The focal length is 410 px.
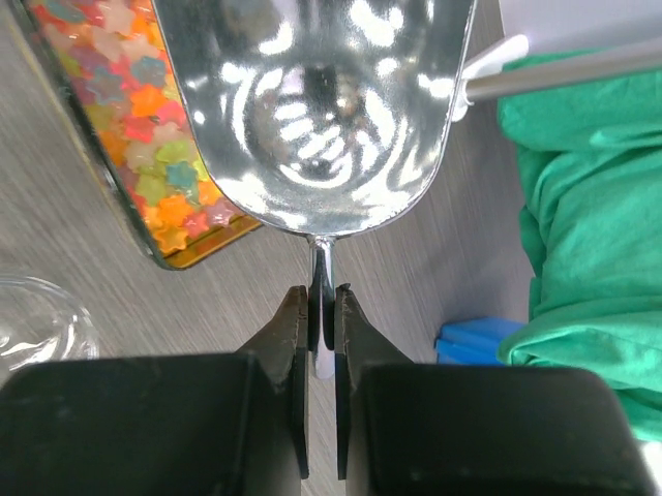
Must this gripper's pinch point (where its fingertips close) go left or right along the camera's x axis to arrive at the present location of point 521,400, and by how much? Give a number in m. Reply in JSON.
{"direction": "right", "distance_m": 0.018}

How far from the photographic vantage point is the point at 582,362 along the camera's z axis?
0.289 metres

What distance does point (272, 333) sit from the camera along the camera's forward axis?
0.097 meters

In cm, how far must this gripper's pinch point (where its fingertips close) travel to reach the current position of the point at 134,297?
17.8

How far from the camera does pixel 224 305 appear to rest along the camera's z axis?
31.4 cm

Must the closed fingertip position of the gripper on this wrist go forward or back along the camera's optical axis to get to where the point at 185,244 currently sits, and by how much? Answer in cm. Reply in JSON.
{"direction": "forward", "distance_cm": 12.8}

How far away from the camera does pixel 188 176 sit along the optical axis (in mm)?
273

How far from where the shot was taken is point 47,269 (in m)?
0.236

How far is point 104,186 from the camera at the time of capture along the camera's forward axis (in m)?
0.251

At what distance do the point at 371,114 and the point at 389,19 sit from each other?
0.064 feet

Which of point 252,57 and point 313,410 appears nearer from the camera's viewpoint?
point 252,57

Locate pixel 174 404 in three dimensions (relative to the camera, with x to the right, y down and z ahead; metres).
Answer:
(-0.013, 0.012, 0.032)

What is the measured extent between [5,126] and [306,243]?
219 mm

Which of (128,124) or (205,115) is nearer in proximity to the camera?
(205,115)

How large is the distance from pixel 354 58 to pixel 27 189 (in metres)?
0.226

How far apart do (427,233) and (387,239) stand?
70 mm

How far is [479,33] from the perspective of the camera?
501 mm

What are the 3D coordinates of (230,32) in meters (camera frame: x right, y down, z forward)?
(-0.021, -0.045, 0.084)

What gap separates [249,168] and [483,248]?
512 mm

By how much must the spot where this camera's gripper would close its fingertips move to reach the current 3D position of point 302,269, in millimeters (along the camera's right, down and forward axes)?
(-24, 1, 210)

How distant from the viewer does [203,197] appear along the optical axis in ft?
0.925

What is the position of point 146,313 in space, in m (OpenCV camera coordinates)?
(-0.127, 0.045, 0.276)

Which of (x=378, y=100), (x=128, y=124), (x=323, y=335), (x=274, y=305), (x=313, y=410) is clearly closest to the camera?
(x=378, y=100)

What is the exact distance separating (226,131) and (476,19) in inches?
20.25

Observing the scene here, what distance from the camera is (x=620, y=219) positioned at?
33.5cm

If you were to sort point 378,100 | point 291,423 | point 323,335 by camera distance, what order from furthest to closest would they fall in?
point 323,335 → point 378,100 → point 291,423

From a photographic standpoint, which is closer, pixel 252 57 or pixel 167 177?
pixel 252 57
